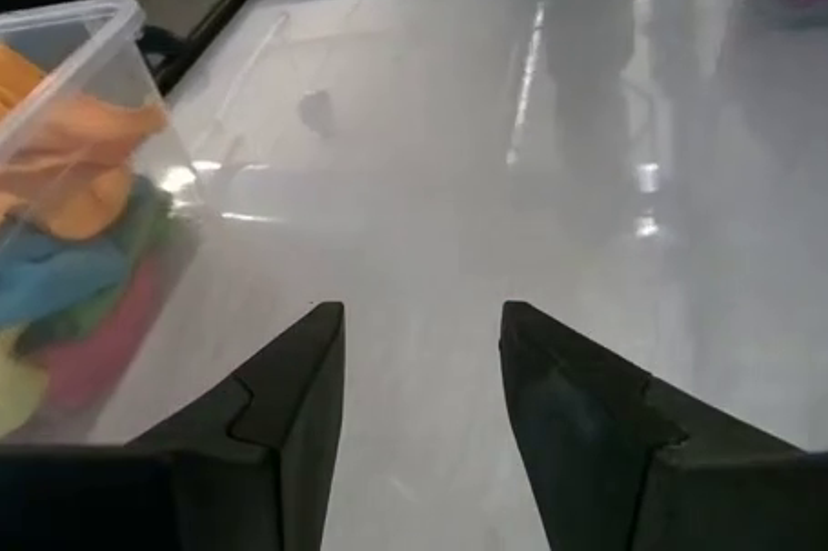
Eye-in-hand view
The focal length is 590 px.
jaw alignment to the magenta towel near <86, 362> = 16.6 cm left, 12.0 cm down.
